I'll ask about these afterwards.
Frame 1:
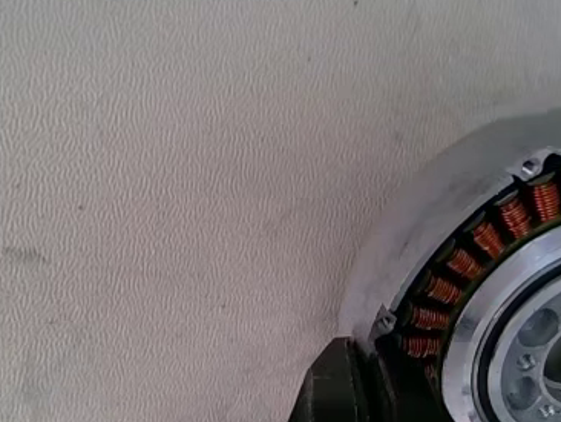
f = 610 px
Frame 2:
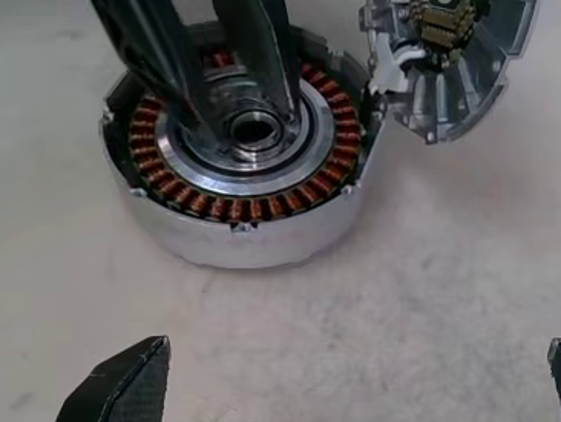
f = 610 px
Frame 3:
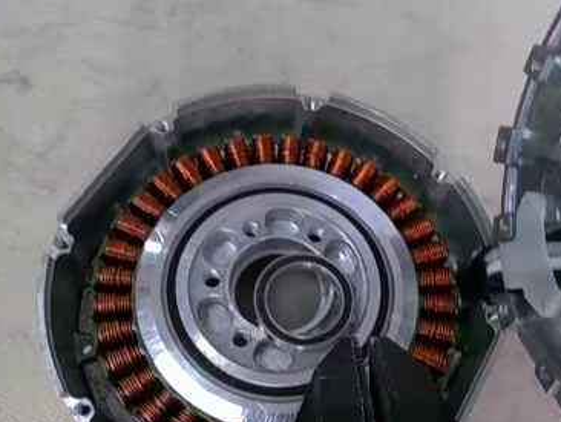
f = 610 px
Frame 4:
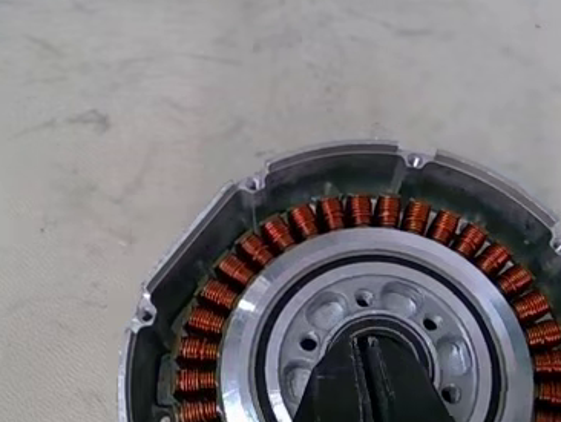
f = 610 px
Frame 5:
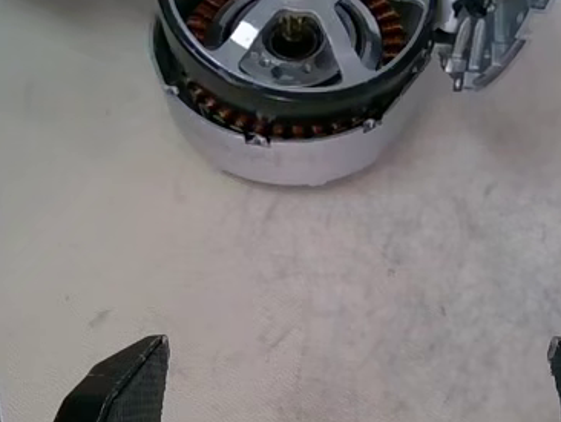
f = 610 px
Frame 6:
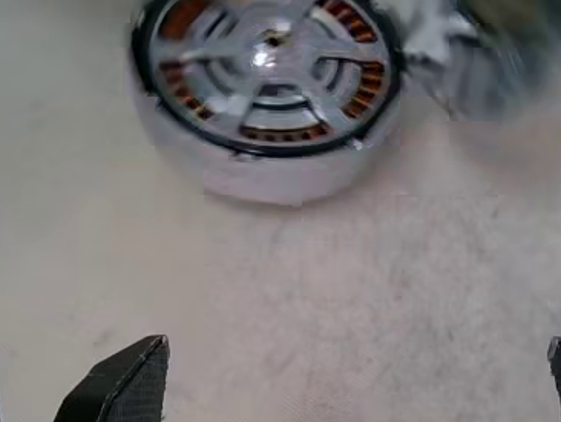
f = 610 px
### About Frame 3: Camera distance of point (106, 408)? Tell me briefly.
About 11.5 cm.

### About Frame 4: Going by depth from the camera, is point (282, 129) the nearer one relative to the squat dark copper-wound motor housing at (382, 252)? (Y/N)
N

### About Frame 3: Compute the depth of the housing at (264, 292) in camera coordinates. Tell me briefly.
The camera is 12.4 cm from the housing at (264, 292).

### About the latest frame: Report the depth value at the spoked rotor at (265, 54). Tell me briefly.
Estimated at 20.8 cm.

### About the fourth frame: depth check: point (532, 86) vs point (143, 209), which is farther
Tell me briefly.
I think point (532, 86).

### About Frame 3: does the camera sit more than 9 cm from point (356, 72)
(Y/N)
Y

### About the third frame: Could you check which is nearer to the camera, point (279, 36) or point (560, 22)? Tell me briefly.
Point (560, 22) is closer.

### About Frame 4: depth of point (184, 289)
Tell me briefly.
Around 12.0 cm.

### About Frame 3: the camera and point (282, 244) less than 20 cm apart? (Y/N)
Y

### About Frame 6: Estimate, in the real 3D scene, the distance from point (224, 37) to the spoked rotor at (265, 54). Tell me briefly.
That's roughly 1.6 cm.

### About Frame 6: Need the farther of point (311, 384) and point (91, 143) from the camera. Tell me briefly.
Point (91, 143) is deeper.

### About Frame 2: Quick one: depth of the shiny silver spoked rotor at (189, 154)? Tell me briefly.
The shiny silver spoked rotor at (189, 154) sits about 19.7 cm away.

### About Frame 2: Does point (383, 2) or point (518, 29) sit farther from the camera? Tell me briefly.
Point (383, 2), I'd say.

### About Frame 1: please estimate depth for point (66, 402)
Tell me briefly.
Roughly 13.1 cm from the viewpoint.

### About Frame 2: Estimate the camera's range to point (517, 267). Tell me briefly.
Maybe 20.2 cm.

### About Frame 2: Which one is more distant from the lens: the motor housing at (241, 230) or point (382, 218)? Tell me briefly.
I'd go with point (382, 218).

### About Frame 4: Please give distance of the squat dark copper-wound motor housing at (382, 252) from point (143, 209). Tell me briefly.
Just about 7.0 cm.

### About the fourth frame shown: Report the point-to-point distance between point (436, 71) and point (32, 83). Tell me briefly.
Best guess: 11.4 cm.

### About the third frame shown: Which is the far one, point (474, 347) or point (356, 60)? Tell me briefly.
I think point (356, 60).

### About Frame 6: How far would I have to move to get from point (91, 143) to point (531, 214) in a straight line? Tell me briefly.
Estimated: 15.7 cm.

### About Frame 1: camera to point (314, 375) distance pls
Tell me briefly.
Estimated at 8.1 cm.

